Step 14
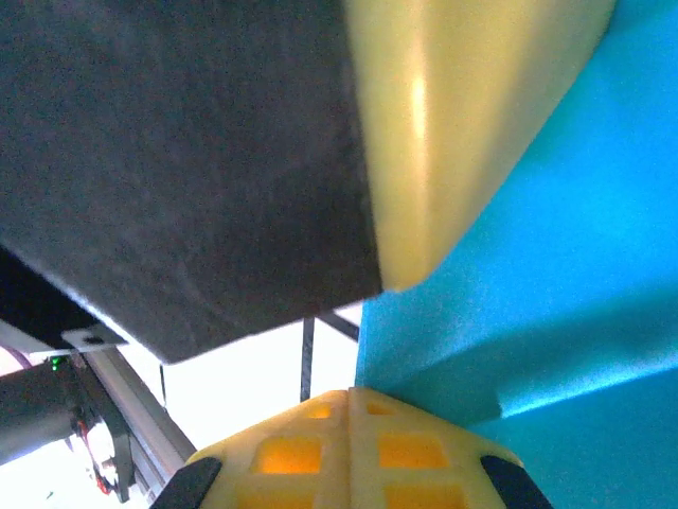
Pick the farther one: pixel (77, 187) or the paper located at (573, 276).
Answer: That would be the paper located at (573, 276).
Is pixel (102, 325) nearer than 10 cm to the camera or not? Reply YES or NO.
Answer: YES
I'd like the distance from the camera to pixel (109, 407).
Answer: Looks like 28.0 cm.
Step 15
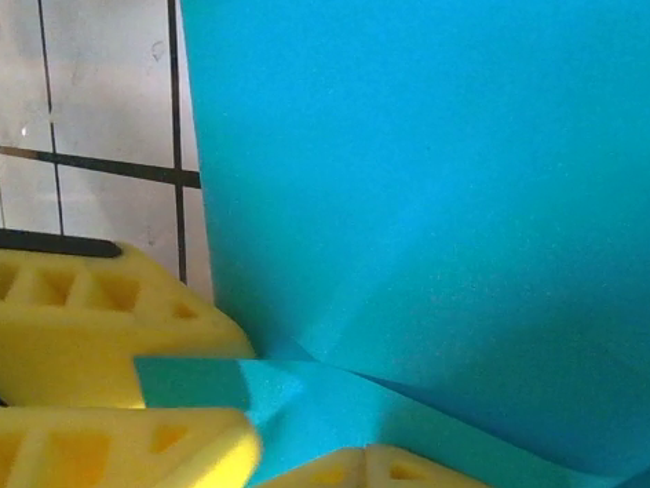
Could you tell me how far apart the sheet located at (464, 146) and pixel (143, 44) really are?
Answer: The distance is about 10.3 cm.
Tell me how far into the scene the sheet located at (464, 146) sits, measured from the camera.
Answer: Maybe 7.3 cm.
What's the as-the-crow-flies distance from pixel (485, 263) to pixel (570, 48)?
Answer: 2.8 cm
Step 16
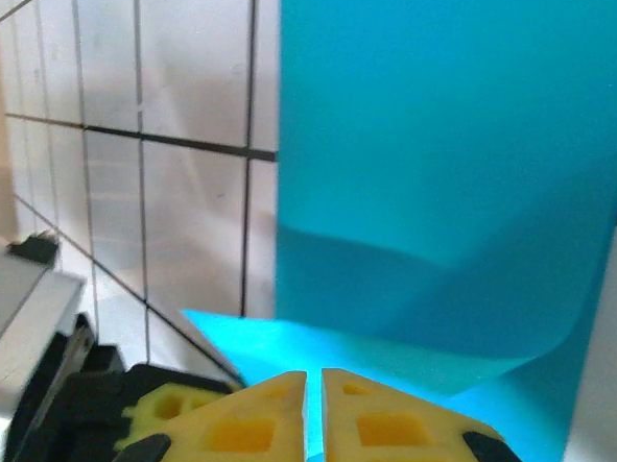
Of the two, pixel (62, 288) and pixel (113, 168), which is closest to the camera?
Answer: Pixel (62, 288).
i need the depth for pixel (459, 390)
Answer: That's 10.3 cm.
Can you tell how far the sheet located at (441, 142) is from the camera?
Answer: About 10.1 cm.
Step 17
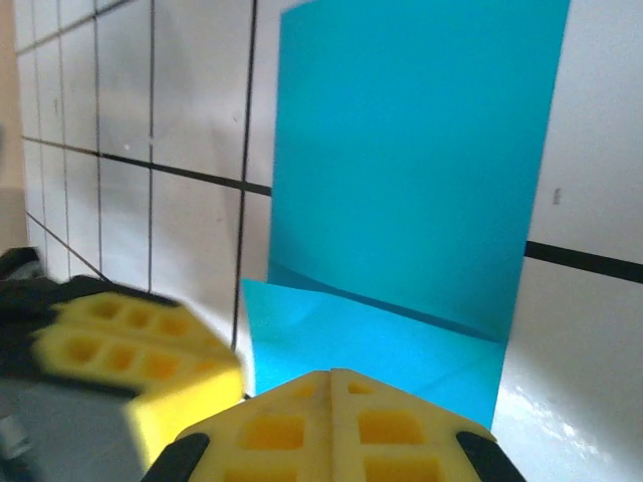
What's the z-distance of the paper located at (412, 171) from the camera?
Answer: I'd say 11.7 cm.
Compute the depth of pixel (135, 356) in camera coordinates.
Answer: Approximately 12.4 cm.
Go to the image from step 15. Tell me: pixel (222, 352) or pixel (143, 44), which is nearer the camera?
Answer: That would be pixel (222, 352).
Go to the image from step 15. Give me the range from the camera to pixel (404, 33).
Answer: It's about 7.9 cm away.
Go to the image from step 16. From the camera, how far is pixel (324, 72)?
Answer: It's about 12.5 cm away.
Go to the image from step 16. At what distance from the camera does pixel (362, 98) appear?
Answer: It's roughly 11.6 cm from the lens.
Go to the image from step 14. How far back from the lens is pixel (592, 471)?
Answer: Close to 6.2 cm.
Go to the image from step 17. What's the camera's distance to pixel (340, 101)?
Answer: The depth is 13.4 cm.
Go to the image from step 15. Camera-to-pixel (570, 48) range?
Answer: That's 6.1 cm.
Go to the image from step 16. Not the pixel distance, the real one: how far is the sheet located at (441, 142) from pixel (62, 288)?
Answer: About 10.0 cm.
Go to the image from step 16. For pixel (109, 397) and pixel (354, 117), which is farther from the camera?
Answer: Pixel (109, 397) is farther.
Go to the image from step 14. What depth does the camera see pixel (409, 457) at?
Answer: Roughly 7.3 cm.
